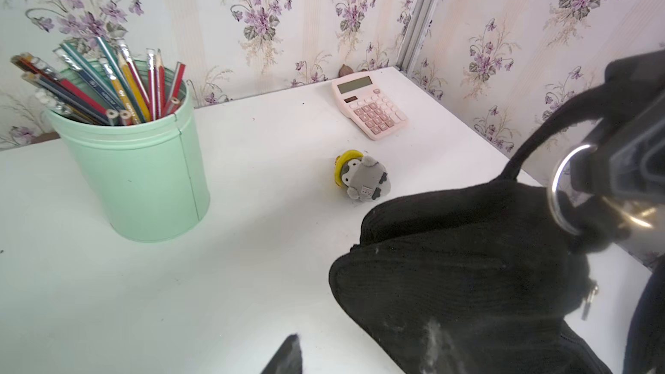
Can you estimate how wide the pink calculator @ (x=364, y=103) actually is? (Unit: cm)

15.1

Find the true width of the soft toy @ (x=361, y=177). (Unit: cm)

8.3

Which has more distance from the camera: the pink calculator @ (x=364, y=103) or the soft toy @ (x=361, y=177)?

pink calculator

